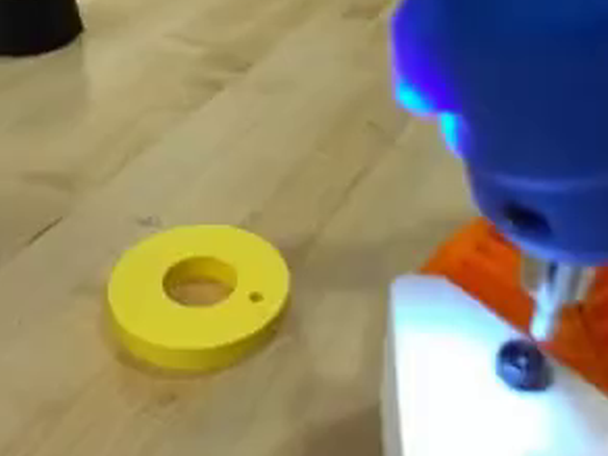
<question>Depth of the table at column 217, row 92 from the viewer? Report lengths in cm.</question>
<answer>I'd say 55.8 centimeters.</answer>
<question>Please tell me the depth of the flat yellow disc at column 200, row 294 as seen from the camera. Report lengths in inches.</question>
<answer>It's about 15.4 inches away.</answer>
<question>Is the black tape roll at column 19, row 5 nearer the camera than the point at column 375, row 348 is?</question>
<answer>no</answer>
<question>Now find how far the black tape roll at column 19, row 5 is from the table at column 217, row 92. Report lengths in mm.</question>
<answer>I get 161 millimeters.</answer>
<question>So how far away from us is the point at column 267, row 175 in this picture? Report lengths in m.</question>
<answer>Around 0.479 meters.</answer>
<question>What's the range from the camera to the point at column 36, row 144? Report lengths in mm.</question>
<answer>Close to 496 millimeters.</answer>
